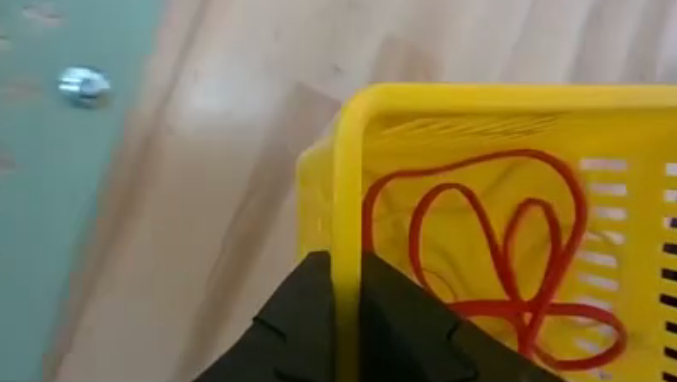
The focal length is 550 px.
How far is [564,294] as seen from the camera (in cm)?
17.2

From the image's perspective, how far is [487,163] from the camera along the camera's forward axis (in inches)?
6.40

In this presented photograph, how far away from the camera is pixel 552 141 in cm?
15.9

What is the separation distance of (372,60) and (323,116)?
1.73 inches

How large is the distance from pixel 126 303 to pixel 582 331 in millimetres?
203

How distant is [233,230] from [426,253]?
0.494 feet

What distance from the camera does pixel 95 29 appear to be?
113 mm

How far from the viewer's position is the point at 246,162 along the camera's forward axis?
11.29 inches

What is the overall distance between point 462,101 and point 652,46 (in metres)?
0.379

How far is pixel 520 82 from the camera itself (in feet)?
1.178

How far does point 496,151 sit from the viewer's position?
0.160m

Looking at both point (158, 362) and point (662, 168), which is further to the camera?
point (158, 362)

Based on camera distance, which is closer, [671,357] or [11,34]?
[11,34]

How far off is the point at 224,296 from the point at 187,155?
0.077 metres

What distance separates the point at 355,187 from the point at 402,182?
65 mm

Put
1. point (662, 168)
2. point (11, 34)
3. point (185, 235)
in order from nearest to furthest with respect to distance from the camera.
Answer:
point (11, 34)
point (662, 168)
point (185, 235)

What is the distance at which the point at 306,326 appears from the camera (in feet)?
0.239

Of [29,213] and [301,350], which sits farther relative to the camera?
[29,213]

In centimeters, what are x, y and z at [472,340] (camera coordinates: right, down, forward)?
(1.7, 1.9, 7.1)

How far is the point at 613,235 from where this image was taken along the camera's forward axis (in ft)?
0.544

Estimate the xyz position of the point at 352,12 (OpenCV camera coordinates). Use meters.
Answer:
(0.007, -0.099, 0.304)

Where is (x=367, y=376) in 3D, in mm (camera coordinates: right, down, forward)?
(4, 29, 88)

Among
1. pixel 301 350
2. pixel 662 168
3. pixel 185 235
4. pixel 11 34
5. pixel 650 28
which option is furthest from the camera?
pixel 650 28
